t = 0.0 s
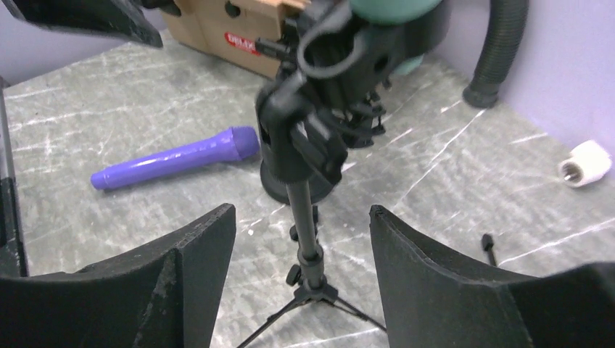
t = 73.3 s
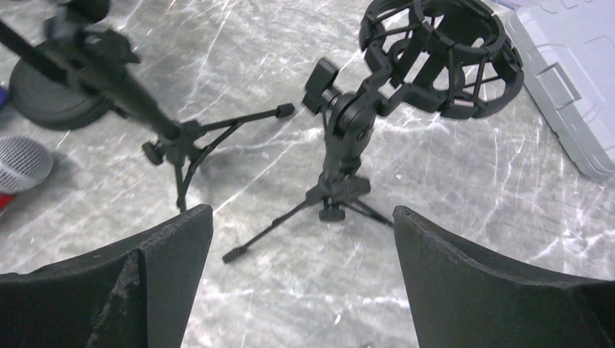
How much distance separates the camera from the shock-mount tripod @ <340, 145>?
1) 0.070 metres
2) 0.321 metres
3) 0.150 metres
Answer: 3)
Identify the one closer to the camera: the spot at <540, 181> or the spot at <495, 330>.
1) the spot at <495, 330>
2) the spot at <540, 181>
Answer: 1)
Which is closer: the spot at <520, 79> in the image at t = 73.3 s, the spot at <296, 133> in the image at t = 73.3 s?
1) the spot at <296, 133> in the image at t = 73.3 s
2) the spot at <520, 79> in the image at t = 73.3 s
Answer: 2)
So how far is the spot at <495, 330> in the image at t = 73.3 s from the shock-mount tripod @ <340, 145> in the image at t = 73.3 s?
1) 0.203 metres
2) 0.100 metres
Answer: 2)
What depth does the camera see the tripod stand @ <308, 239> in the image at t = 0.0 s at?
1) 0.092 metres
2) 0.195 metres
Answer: 2)
